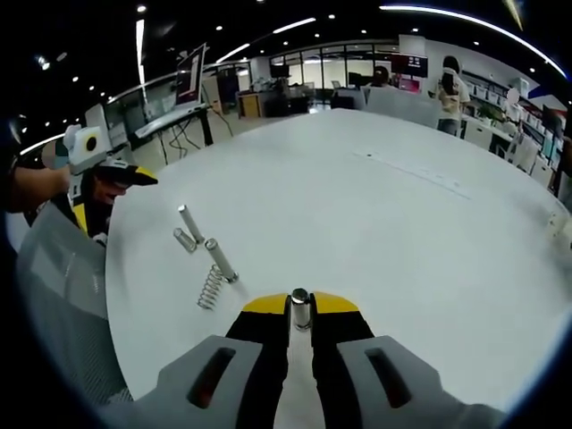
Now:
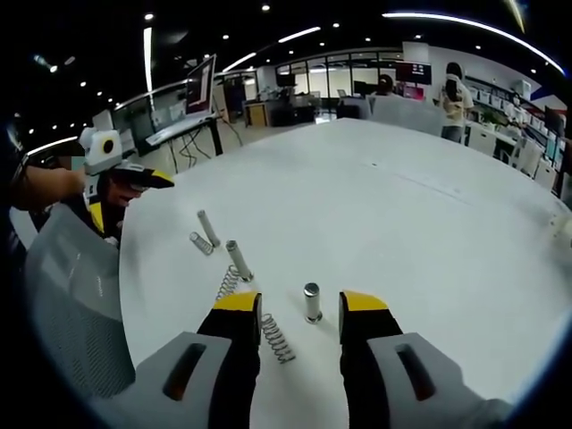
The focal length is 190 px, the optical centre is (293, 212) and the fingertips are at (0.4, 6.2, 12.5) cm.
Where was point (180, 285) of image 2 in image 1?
[163, 285]
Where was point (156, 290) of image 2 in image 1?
[140, 289]
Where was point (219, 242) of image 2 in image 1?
[203, 239]
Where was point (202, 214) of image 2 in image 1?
[184, 210]
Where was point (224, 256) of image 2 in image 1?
[208, 254]
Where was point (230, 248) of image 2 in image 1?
[209, 247]
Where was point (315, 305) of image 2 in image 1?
[304, 312]
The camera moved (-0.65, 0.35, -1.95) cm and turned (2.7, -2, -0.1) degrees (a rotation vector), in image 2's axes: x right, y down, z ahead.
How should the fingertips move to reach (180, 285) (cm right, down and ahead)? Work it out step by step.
Match in image 1: (163, 285)
Lens distortion: too large to triangulate
Depth by eye ≈ 20.2 cm
Right of the camera ≈ -14.7 cm
Down from the camera ≈ 9.5 cm
Offset = (right, down, depth) - fingertips = (-14.7, 9.5, 20.2) - (0.4, 6.2, 12.5) = (-15.1, 3.3, 7.7) cm
Between the fingers? no
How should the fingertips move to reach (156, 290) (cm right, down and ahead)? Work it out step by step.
Match in image 1: (140, 289)
Lens distortion: too large to triangulate
Depth by eye ≈ 19.4 cm
Right of the camera ≈ -18.7 cm
Down from the camera ≈ 10.6 cm
Offset = (right, down, depth) - fingertips = (-18.7, 10.6, 19.4) - (0.4, 6.2, 12.5) = (-19.1, 4.4, 6.9) cm
Between the fingers? no
